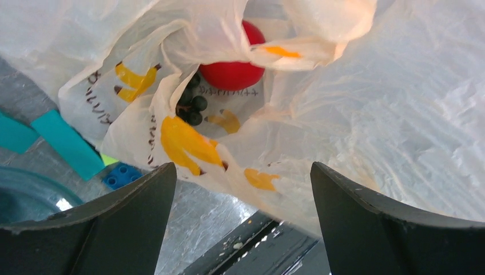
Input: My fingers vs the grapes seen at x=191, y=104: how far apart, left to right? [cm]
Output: left 6.0 centimeters
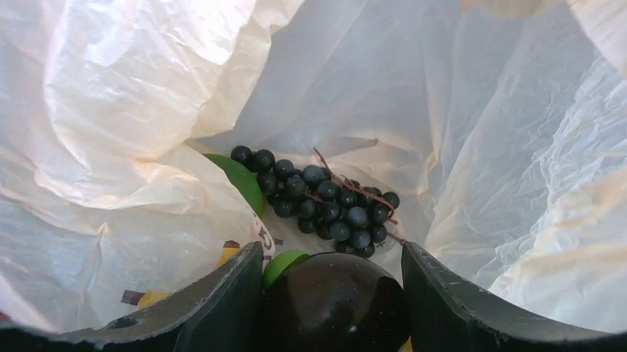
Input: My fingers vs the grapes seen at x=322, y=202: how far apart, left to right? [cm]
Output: left 1.2 centimeters
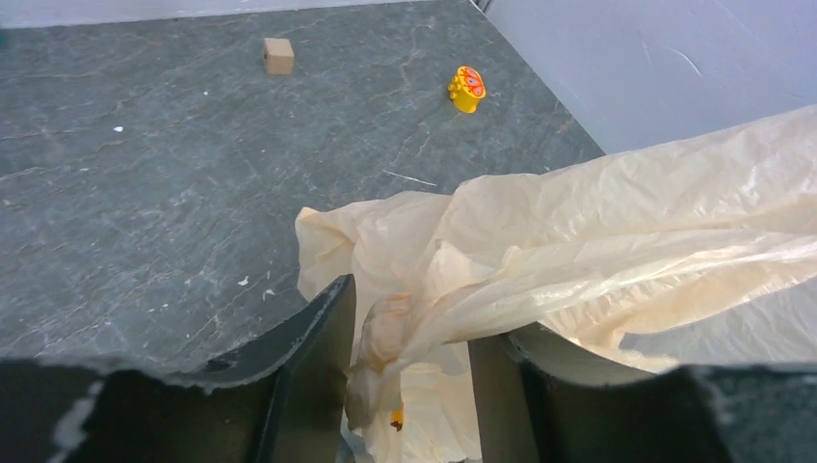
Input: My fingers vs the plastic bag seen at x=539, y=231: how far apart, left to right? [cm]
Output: right 5.3 centimeters
